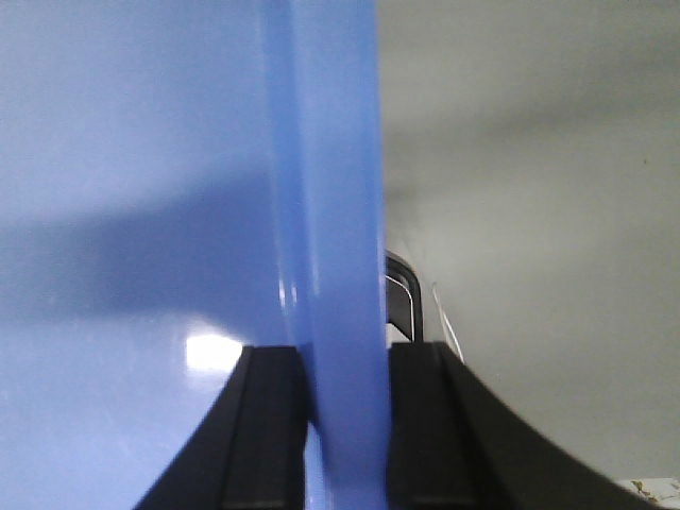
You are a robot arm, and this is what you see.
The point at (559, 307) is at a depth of 93.0 cm.
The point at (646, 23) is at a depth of 109.5 cm.
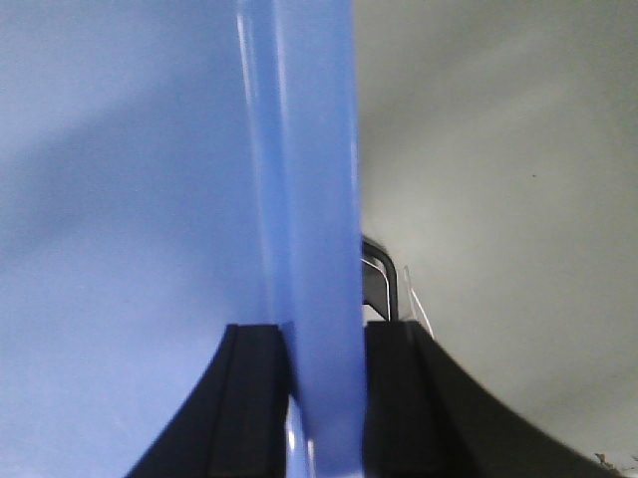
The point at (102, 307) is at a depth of 15.9 cm.
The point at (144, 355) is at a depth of 16.5 cm.
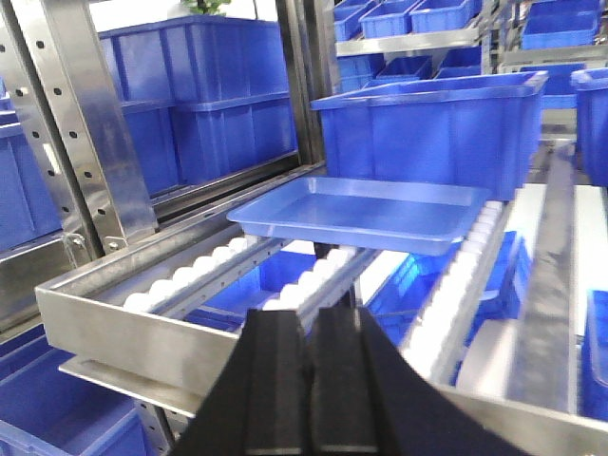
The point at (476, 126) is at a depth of 68.2 cm.
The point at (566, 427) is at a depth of 26.0 cm.
